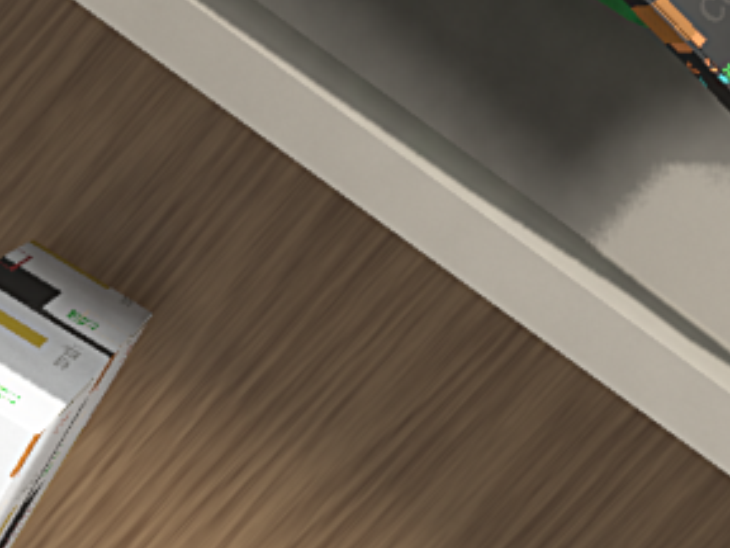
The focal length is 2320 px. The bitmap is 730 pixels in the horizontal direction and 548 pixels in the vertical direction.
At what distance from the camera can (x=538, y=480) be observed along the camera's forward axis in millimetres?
645

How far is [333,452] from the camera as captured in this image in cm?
64.6

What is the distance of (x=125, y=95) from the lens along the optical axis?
63.6 cm

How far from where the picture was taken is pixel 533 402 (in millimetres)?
642

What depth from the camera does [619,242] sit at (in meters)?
0.633
